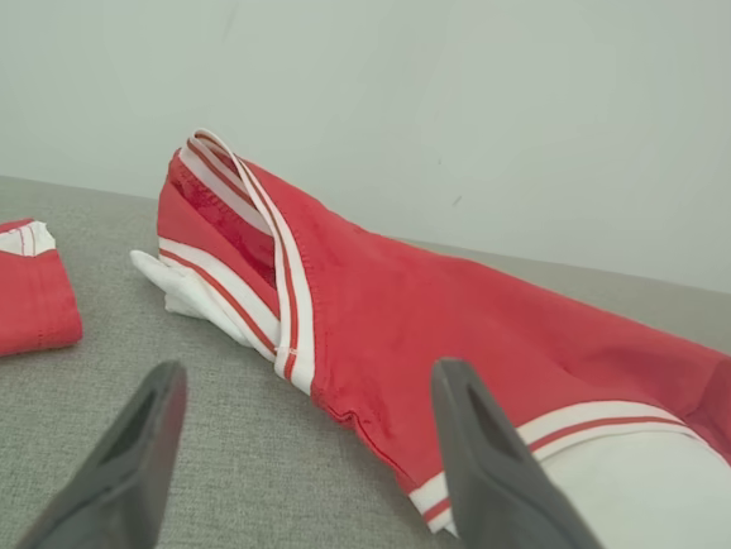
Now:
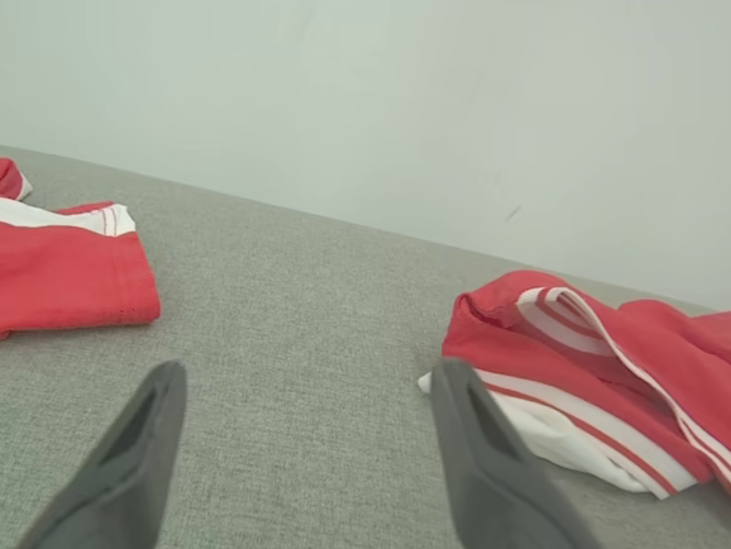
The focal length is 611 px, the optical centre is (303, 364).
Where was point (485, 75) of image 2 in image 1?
[414, 64]
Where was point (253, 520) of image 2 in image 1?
[187, 545]
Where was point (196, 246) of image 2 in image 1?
[124, 259]
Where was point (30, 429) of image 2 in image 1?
out of view
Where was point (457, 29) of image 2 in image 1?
[382, 20]
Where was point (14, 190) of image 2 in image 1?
out of view
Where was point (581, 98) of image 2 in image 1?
[511, 81]
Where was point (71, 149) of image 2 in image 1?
out of view
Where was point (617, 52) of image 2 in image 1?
[543, 33]
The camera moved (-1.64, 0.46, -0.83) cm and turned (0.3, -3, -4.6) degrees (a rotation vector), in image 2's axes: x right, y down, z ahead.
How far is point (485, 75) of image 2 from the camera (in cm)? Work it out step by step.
Match in image 1: (414, 64)
Lens distortion: small
With the camera's turn undone = (414, 64) rotated by (-0.3, 3, 4.6) degrees = (471, 76)
Disparity in x = 471 - 485 = -14 px
Pixels from centre = 471 - 303 = 168 px
Depth = (focal length × move right - pixels from centre × move ahead) / disparity = (611 × (-1.64) - 168 × (-0.83)) / (-14) = (-1002.04 - (-139.44)) / (-14) = -862.6 / (-14) = 61.6 cm
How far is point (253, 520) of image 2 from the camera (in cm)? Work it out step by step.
Match in image 1: (187, 545)
Lens distortion: small
With the camera's turn undone = (187, 545) rotated by (-0.3, 3, 4.6) degrees = (206, 538)
Disparity in x = 206 - 253 = -47 px
Pixels from centre = 206 - 303 = -97 px
Depth = (focal length × move right - pixels from centre × move ahead) / disparity = (611 × (-1.64) - (-97) × (-0.83)) / (-47) = (-1002.04 - 80.51) / (-47) = -1082.55 / (-47) = 23.0 cm
